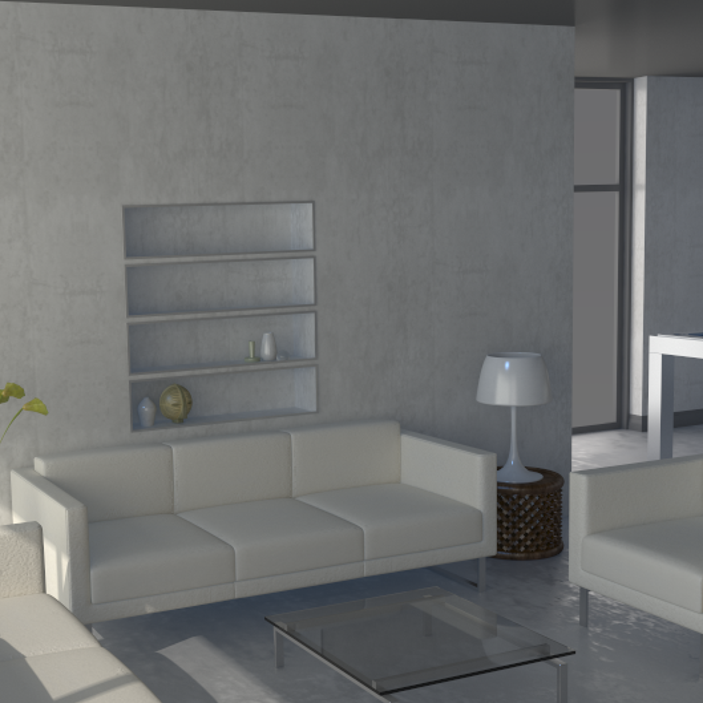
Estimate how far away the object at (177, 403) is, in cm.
533.9
